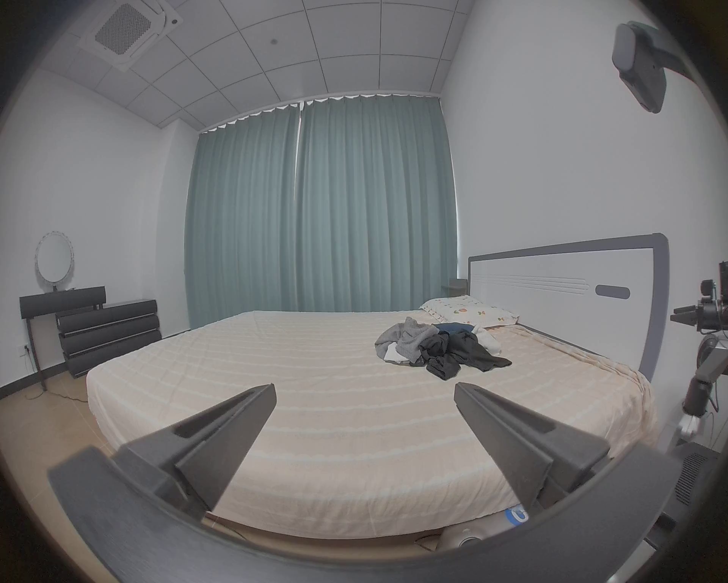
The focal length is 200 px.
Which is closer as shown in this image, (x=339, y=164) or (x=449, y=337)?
(x=449, y=337)

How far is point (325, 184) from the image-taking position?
74.47 inches

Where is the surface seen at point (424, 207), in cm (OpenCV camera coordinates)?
(62.9, -85.9, 188.8)

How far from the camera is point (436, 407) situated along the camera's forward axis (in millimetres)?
431

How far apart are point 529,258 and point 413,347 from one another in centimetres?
83.3

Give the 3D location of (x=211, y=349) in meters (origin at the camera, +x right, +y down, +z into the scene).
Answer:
(-0.706, 0.272, 0.756)

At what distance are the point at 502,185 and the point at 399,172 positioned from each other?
1.11 metres

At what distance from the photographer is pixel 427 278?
199.1cm

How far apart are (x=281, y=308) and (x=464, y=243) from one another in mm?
1983

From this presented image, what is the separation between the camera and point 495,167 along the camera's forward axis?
3.564 ft

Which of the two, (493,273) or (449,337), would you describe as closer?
(449,337)

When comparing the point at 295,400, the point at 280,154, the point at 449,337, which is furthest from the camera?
the point at 280,154

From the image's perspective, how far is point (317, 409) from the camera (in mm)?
441

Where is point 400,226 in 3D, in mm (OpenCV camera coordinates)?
(381, -651, 1905)

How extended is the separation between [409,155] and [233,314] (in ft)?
8.77

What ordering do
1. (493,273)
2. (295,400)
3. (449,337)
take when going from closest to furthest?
(295,400)
(449,337)
(493,273)

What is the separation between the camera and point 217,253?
201.5 centimetres

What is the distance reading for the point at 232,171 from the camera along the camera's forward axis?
1.91 meters

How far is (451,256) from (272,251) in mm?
1898

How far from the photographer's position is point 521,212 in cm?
91.1

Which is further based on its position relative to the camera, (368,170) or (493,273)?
(368,170)

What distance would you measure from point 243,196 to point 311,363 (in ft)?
7.21

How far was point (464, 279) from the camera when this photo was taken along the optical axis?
176.0 centimetres
